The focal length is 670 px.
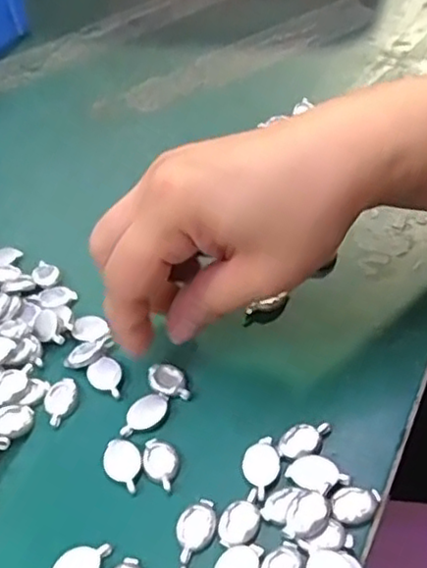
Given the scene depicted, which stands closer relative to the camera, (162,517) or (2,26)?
(162,517)

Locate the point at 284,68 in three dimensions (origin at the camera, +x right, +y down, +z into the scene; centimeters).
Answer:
(4.8, -14.5, 45.8)

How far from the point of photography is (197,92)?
447mm

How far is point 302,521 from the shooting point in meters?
0.23

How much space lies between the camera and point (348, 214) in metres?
0.24

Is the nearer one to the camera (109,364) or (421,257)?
(109,364)

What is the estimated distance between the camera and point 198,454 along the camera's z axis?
0.26m

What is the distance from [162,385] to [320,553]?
0.10 metres

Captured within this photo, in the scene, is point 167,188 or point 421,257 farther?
point 421,257

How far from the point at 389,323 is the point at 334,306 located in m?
0.03

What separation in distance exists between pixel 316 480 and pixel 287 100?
0.861 ft

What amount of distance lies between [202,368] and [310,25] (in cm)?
30.6

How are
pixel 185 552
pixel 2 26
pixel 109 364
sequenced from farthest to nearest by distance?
pixel 2 26
pixel 109 364
pixel 185 552

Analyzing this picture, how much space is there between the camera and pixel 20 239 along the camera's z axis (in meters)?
0.36

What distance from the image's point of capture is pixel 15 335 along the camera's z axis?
0.30 m

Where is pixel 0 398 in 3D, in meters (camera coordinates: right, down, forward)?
(-0.089, 0.049, 0.281)

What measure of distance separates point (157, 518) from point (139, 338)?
0.07 metres

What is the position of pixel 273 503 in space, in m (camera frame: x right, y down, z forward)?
(0.022, 0.081, 0.240)

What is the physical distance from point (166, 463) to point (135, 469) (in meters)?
0.01

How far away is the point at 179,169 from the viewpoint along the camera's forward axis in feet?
0.79

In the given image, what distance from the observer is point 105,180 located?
39.5 cm

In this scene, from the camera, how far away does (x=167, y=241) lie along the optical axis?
0.24 metres

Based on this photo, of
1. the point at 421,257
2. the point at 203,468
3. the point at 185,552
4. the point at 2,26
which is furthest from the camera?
the point at 2,26
